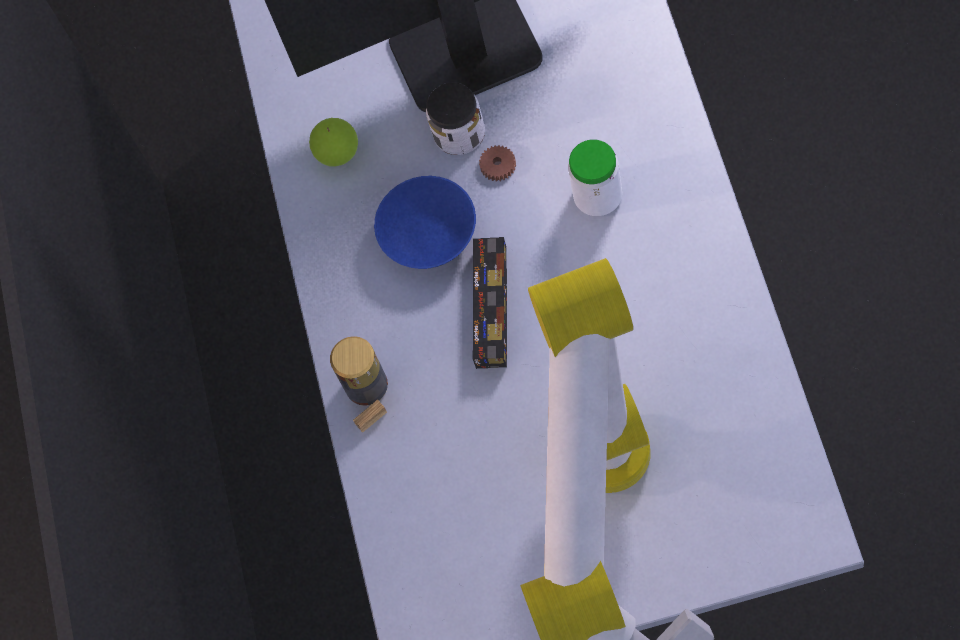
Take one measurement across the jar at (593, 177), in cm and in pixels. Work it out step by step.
Physical size ≈ 7.4 cm
Opposite edges: (571, 181), (619, 173)
Size in pixels = √((619 - 571)² + (181 - 173)²) = 49 px
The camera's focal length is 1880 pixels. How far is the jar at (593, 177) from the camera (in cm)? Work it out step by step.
Distance from the camera = focal length × physical size / size in pixels = 1880 × 7.4 / 49 = 283.9 cm
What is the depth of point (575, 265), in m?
2.886
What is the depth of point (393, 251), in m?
2.909
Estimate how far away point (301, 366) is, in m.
3.861
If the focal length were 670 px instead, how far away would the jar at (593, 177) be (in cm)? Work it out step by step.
Distance from the camera = focal length × physical size / size in pixels = 670 × 7.4 / 49 = 101.2 cm
